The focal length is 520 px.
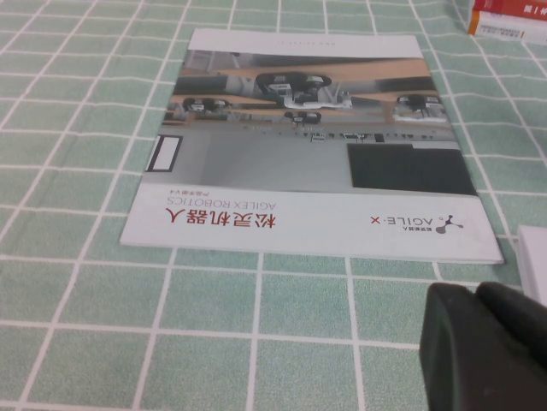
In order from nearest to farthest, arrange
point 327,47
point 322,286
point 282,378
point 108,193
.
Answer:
point 282,378 → point 322,286 → point 108,193 → point 327,47

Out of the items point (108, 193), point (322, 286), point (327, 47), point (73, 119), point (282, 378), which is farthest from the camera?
point (327, 47)

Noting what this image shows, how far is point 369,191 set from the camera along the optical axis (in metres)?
0.346

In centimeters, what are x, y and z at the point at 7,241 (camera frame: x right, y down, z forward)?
(-16.7, 2.0, 32.7)

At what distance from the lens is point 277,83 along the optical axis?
0.459 meters

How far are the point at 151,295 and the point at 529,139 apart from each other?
0.295m

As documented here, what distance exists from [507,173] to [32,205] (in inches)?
12.74

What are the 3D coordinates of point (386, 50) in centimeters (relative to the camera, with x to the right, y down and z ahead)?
(10.6, -15.2, 50.0)

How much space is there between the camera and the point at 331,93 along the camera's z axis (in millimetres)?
442

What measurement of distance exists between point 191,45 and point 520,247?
36.1 centimetres

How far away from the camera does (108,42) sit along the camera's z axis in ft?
1.723

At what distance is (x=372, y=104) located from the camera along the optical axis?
16.93 inches

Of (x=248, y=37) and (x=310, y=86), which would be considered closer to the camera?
(x=310, y=86)

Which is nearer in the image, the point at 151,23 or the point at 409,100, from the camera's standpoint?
the point at 409,100

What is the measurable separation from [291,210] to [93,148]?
16.6cm

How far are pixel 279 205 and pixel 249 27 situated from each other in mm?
282

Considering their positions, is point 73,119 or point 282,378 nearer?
point 282,378

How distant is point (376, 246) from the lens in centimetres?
31.1

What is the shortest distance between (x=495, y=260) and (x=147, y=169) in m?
0.235

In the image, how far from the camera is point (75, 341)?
271 millimetres

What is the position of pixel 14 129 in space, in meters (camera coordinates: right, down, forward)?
(-0.206, -0.064, 0.415)

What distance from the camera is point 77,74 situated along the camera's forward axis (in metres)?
0.478

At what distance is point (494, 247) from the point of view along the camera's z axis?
0.306m
